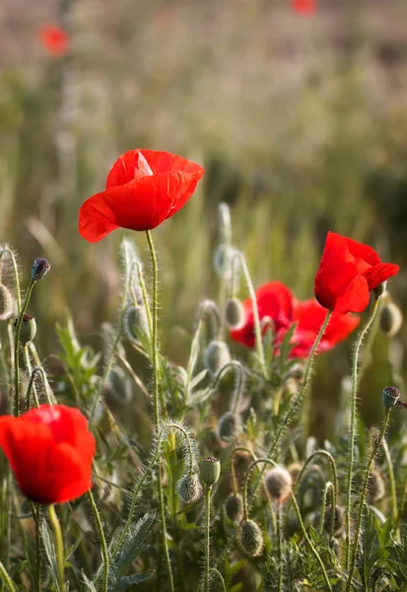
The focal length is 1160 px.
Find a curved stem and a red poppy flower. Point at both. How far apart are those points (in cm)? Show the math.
Curved stem: pixel (353, 426), depth ~ 58.7 cm
Red poppy flower: pixel (139, 193), depth ~ 56.1 cm
Difference in the image plane ~ 15.8 cm
Depth difference = 58.7 - 56.1 = 2.6 cm
Distance = sqrt(difference in the image plane**2 + depth difference**2) = sqrt(15.8**2 + 2.6**2) = 16.0 cm
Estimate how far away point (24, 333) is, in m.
0.564
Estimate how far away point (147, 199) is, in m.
0.562
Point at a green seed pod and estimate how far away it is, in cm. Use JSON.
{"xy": [216, 356], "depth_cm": 68.6}
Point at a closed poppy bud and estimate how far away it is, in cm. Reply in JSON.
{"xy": [390, 319], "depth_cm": 70.7}
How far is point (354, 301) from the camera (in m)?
0.582
